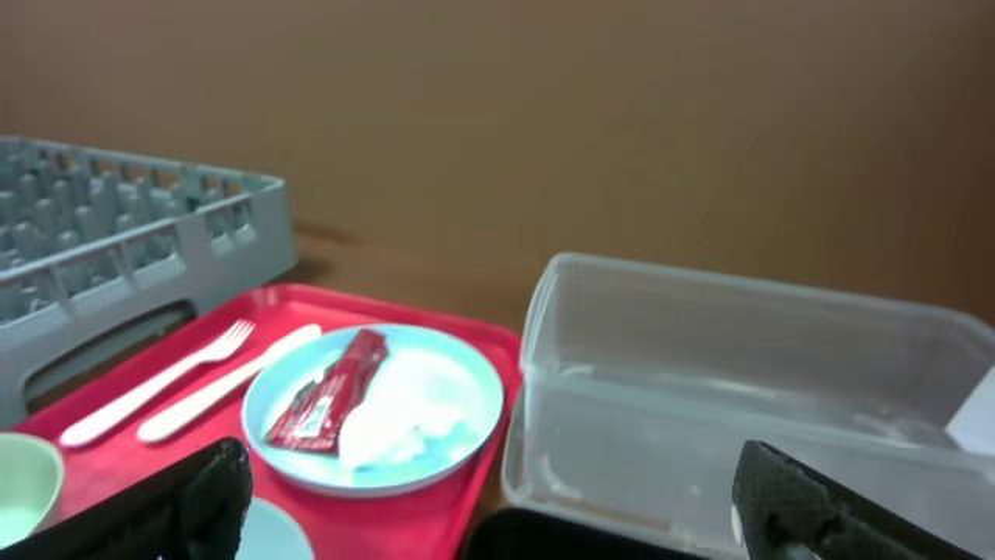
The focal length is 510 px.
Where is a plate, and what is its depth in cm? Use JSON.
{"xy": [432, 360], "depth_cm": 42.9}
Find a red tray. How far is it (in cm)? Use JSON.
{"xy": [409, 526], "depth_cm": 29.0}
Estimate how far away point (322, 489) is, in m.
0.296
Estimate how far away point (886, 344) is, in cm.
38.3
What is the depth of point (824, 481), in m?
0.075
